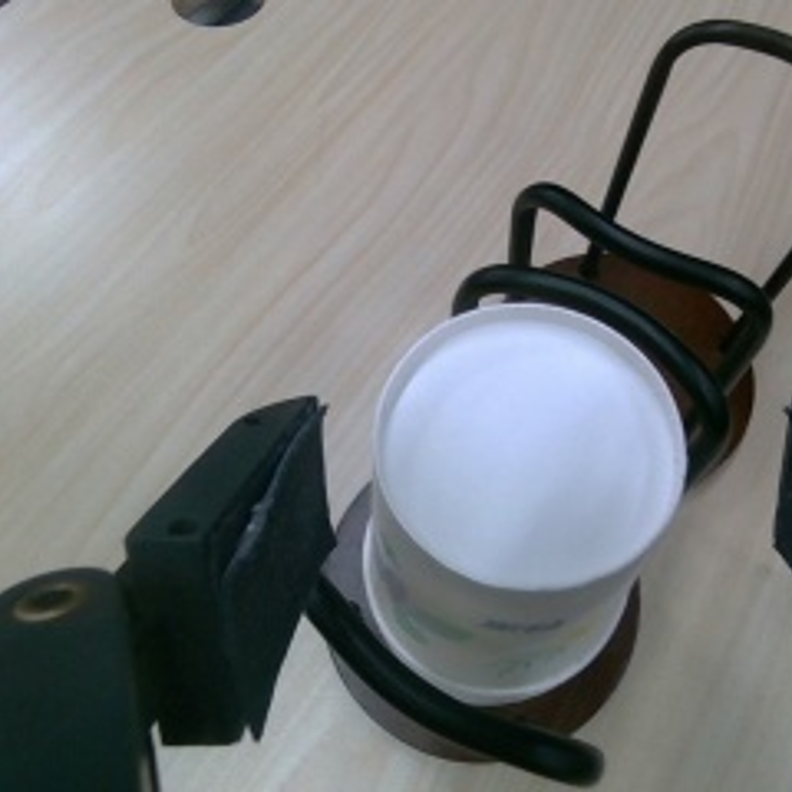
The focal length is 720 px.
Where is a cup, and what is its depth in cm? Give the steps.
Location: (529, 457)
Edges: (379, 433), (637, 566)
Size in pixels = sqrt((637 - 379)^2 + (566 - 433)^2) = 290 px
Real size ≈ 5.1 cm
Depth = focal length * real size / size in pixels = 720 * 5.1 / 290 = 12.7 cm
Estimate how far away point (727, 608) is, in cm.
25.1
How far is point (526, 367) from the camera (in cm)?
13.8
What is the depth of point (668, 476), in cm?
12.8
